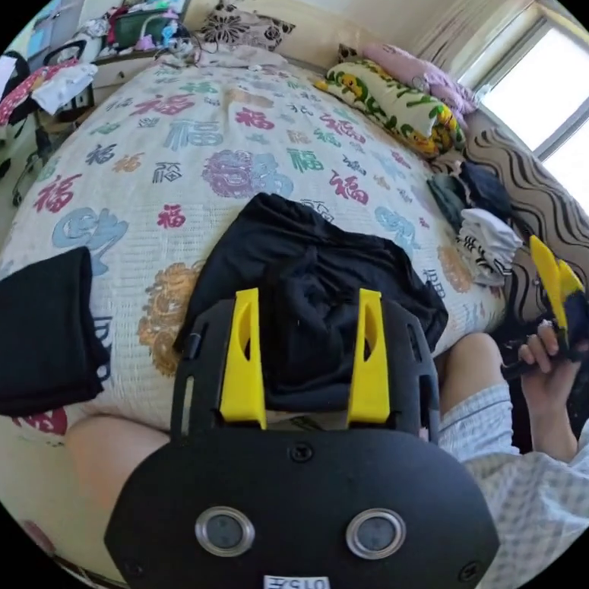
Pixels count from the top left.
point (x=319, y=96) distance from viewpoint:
976 mm
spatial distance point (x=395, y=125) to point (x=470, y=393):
1550 mm
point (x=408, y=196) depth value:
743 mm
